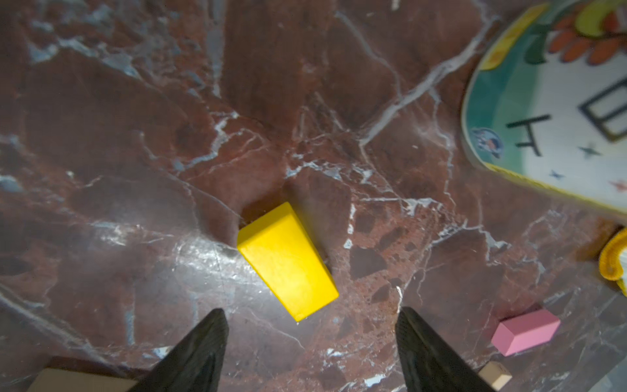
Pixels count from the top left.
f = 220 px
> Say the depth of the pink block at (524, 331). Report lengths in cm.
21.0
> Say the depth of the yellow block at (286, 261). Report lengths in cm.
10.7
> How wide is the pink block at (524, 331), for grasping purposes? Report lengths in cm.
3.3
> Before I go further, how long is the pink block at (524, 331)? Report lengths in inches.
2.7
